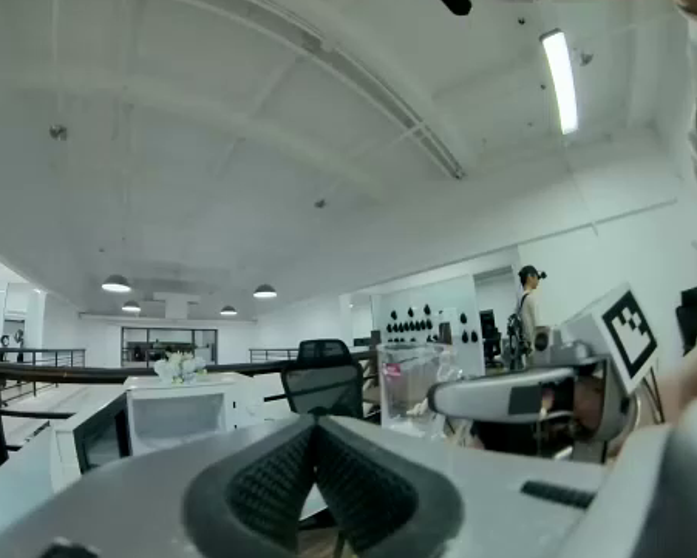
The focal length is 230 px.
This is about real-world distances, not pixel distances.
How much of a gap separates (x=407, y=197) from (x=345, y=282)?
78.03 inches

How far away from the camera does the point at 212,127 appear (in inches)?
86.12

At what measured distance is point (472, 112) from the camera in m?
2.410

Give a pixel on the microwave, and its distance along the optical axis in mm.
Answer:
(178, 413), 641 mm

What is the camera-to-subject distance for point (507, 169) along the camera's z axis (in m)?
3.003

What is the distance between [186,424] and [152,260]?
18.178ft

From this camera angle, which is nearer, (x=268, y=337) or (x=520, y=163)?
(x=520, y=163)

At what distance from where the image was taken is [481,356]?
465.5 centimetres

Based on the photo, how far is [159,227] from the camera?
3.625 metres

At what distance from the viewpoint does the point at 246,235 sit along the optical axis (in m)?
4.632

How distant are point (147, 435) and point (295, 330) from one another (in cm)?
537.0

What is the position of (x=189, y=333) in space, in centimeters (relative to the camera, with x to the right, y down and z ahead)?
(-430.8, 143.0, 533.3)

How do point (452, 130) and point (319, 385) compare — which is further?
point (452, 130)

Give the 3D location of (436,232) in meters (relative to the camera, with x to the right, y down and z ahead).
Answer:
(1.410, -0.749, 3.658)

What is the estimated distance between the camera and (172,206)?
329.2 centimetres

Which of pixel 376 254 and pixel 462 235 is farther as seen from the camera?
pixel 376 254

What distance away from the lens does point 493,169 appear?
3.138 m

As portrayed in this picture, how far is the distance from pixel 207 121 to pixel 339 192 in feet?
7.663
